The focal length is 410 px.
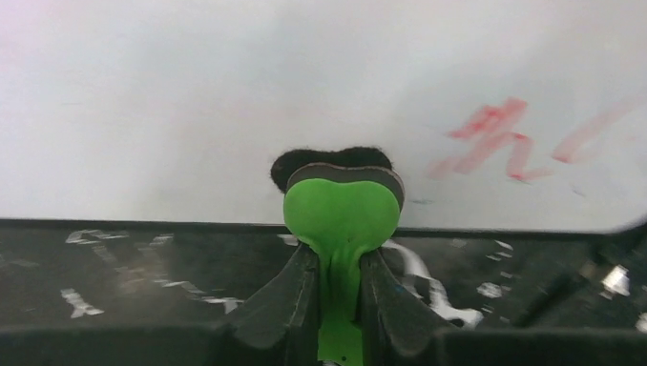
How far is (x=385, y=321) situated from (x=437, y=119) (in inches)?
3.99

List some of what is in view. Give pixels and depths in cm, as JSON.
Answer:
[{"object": "green eraser", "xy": [342, 211], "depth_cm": 12.4}]

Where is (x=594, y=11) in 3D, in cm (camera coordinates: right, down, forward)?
(10.3, -6.5, 15.3)

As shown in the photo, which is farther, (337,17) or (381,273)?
(337,17)

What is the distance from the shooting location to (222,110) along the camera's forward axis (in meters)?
0.162

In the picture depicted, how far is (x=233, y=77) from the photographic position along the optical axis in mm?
161

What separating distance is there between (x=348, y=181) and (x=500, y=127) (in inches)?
2.89

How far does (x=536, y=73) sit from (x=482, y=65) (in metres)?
0.022

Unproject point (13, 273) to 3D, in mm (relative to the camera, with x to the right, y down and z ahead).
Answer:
(-127, 37, 172)

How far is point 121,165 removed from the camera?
166mm

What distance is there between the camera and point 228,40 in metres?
0.160

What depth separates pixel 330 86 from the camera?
160 millimetres

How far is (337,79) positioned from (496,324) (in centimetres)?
12.0

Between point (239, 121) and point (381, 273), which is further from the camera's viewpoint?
point (239, 121)

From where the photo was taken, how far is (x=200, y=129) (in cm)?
16.3

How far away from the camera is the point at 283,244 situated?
166 mm

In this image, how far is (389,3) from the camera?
0.511 feet
